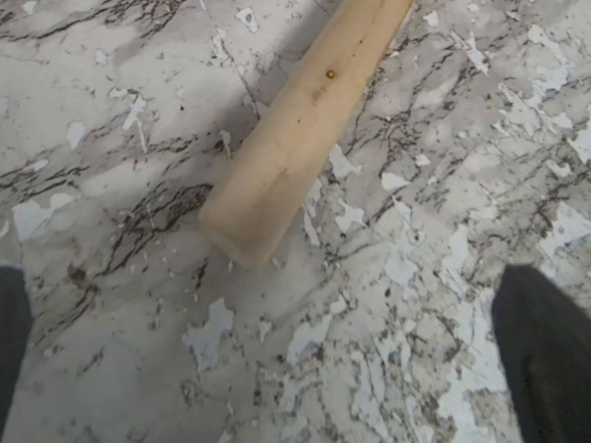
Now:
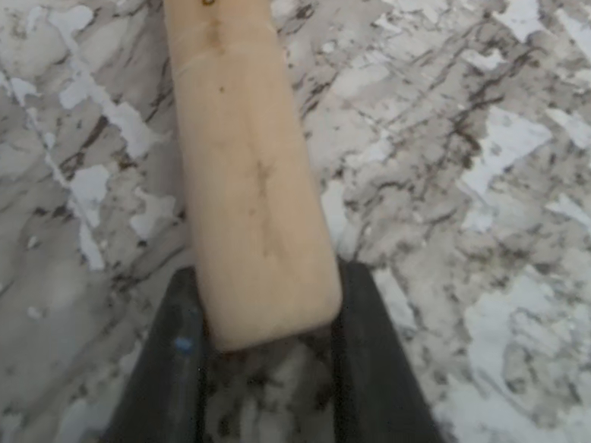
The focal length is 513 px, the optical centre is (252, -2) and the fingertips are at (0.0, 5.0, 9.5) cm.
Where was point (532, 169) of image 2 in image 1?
[581, 248]
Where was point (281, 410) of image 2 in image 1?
[426, 356]
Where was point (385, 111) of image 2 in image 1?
[496, 188]
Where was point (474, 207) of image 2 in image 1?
[545, 263]
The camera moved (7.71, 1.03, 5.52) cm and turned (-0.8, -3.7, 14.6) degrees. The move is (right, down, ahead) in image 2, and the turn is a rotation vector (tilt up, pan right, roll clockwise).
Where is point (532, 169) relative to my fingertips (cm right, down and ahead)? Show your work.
Same point in image 1: (581, 248)
Lens distortion: small
With the camera's turn undone = (581, 248) rotated by (0.8, 3.7, -14.6) degrees = (682, 152)
Disparity in x = 682 - 532 = 150 px
Pixels from centre = 682 - 252 = 430 px
Depth = (focal length * move right - pixels from centre * move ahead) / disparity = (513 * 7.71 - 430 * 5.52) / 150 = (3955.23 - 2373.6) / 150 = 1581.63 / 150 = 10.5 cm
Right of the camera ≈ 5.7 cm
Down from the camera ≈ 3.3 cm
From the fingertips = (right, down, depth) - fingertips = (5.7, 3.3, 10.5) - (0.0, 5.0, 9.5) = (5.7, -1.7, 1.0) cm
Would closing now pinch that exact spot? no
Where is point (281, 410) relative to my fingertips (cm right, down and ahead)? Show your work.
Same point in image 1: (426, 356)
Lens distortion: small
With the camera's turn undone = (426, 356) rotated by (0.8, 3.7, -14.6) degrees = (548, 295)
Disparity in x = 548 - 281 = 267 px
Pixels from centre = 548 - 252 = 296 px
Depth = (focal length * move right - pixels from centre * move ahead) / disparity = (513 * 7.71 - 296 * 5.52) / 267 = (3955.23 - 1633.92) / 267 = 2321.31 / 267 = 8.7 cm
Right of the camera ≈ 0.5 cm
Down from the camera ≈ 6.6 cm
From the fingertips = (right, down, depth) - fingertips = (0.5, 6.6, 8.7) - (0.0, 5.0, 9.5) = (0.5, 1.6, -0.8) cm
Would closing now pinch that exact spot? maybe
